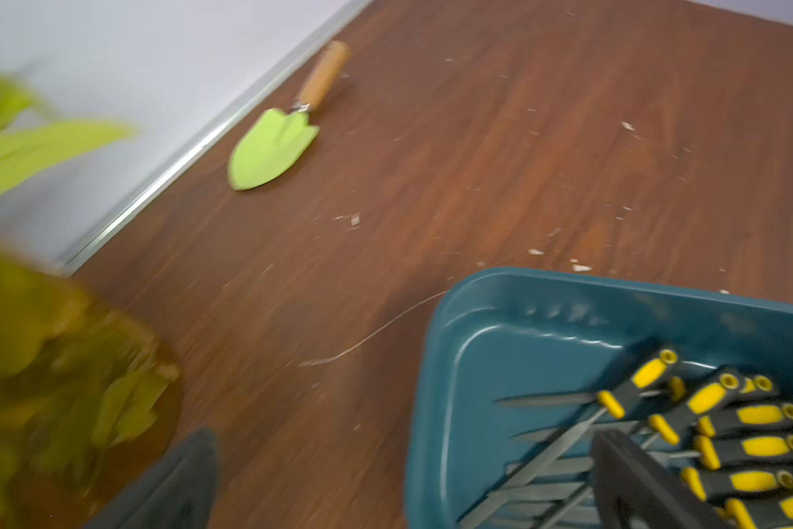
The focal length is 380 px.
Which horizontal and vertical shift centers the end effector on the wooden handle located at x=336, y=55?
a: 6.9 centimeters to the left / 4.5 centimeters down
b: 6.9 centimeters to the right / 4.5 centimeters down
c: 6.9 centimeters to the right / 4.5 centimeters up
d: 6.9 centimeters to the left / 4.5 centimeters up
d
Relative to my fingertips, how far to the side is the green trowel located at x=279, y=136?
a: 12.6 centimeters to the left
b: 12.6 centimeters to the right
a
How far forward is the wooden handle located at x=336, y=55, measured from the fingertips along where the gripper points?
a: 116.0 centimeters
b: 39.2 centimeters
c: 67.4 centimeters
b
How far forward along the approach axis does the green trowel located at x=279, y=136 sit relative to the gripper's fingertips?
a: 4.3 centimeters
b: 16.8 centimeters
c: 8.5 centimeters
d: 33.3 centimeters
d
